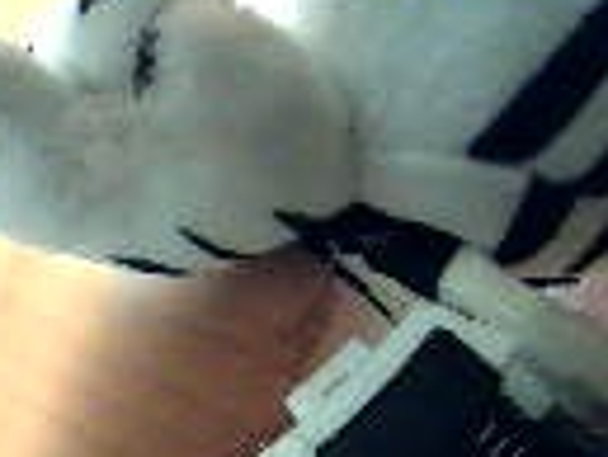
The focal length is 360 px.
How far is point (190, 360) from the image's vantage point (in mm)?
90

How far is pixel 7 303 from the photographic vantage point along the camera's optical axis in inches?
3.07

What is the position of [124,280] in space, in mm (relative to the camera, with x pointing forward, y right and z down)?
(84, -46, 13)

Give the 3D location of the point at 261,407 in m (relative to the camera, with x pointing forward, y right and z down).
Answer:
(0.095, -0.009, 0.051)

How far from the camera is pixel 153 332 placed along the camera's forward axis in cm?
8.7

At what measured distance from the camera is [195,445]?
0.093 meters

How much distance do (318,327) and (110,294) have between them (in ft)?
0.186

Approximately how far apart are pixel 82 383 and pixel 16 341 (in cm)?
2.6

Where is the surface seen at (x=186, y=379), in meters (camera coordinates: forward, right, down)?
(0.090, -0.031, 0.043)

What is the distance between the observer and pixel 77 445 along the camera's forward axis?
8.7 cm

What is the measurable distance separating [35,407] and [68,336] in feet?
0.108

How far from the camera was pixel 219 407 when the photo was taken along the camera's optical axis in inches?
3.66

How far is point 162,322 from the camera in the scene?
87 mm

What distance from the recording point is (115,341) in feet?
0.281

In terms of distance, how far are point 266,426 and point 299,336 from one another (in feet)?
0.099

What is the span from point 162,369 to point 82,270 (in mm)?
37

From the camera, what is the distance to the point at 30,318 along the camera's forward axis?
0.080 metres

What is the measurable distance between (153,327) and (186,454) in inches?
1.77
